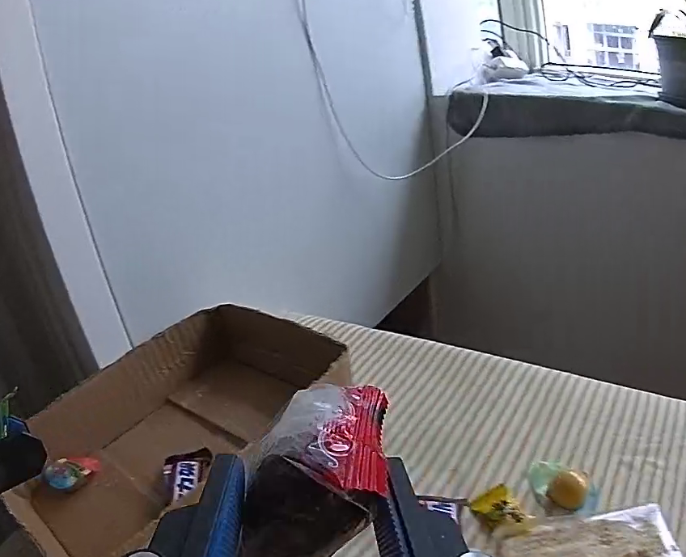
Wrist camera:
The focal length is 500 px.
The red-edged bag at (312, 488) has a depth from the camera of 9.5 cm.
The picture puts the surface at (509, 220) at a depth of 80.7 cm.
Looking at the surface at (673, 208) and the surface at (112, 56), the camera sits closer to the surface at (112, 56).
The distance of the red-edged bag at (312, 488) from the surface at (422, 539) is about 2.6 cm.
